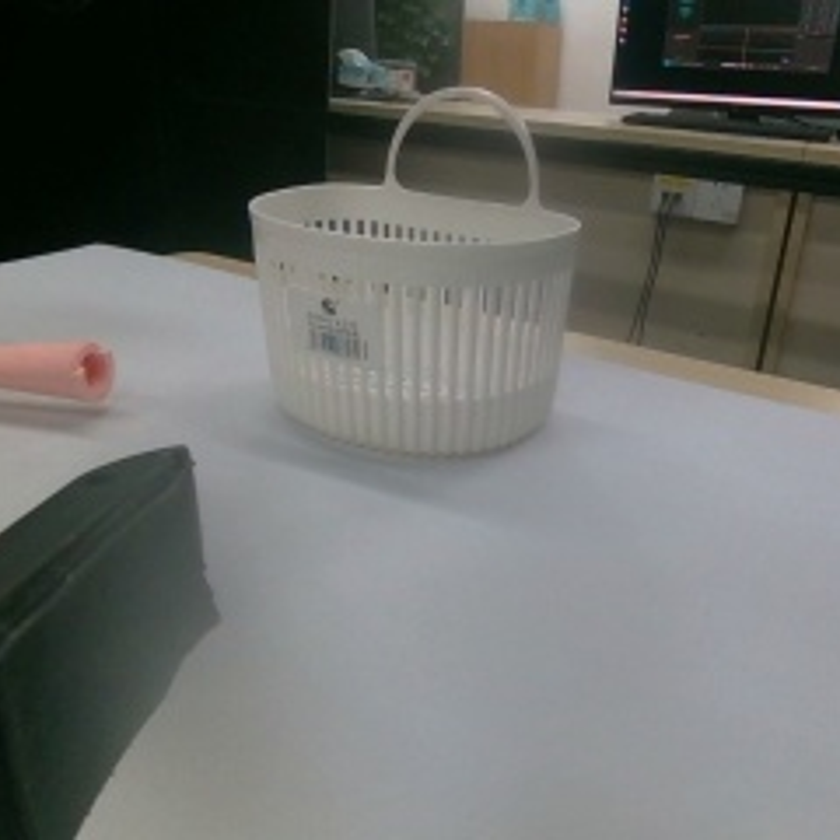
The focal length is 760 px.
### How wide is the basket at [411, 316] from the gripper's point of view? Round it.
about 6 inches

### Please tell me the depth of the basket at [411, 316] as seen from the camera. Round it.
about 12 inches

